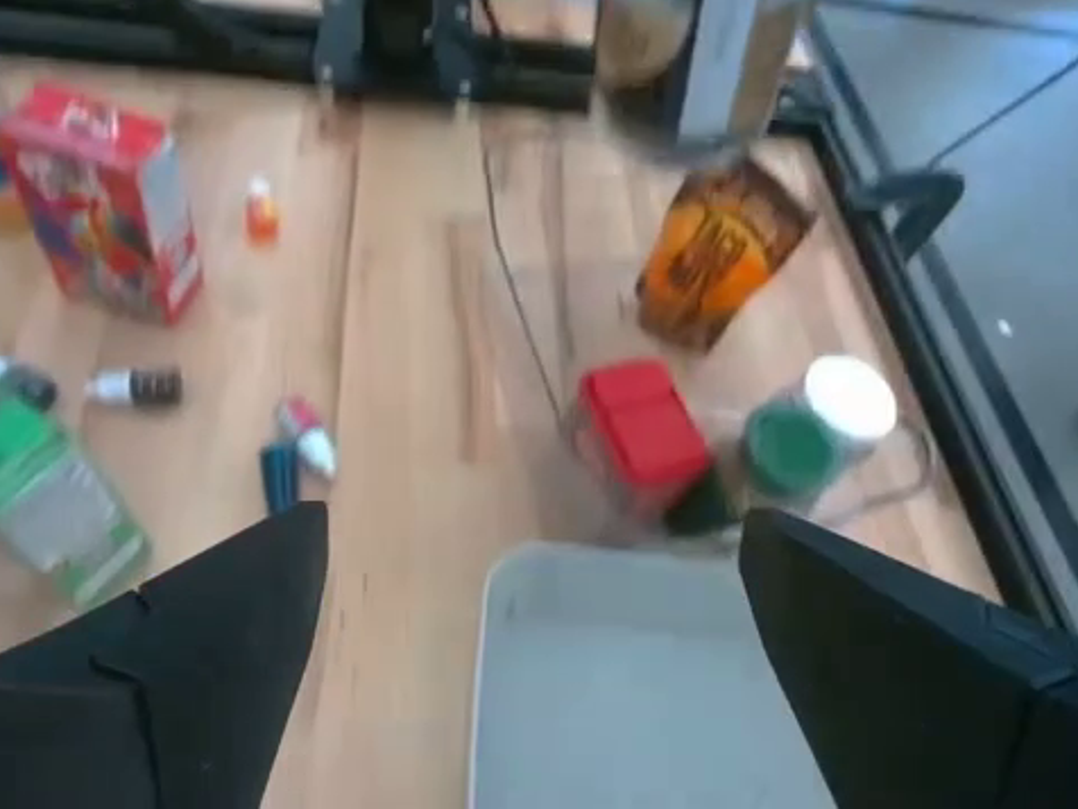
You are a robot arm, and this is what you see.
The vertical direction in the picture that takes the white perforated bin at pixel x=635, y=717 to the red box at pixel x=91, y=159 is up.
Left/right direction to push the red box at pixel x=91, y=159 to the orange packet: right.
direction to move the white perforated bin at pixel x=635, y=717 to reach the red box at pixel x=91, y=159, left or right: left
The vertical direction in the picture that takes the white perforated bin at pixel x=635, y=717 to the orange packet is up.
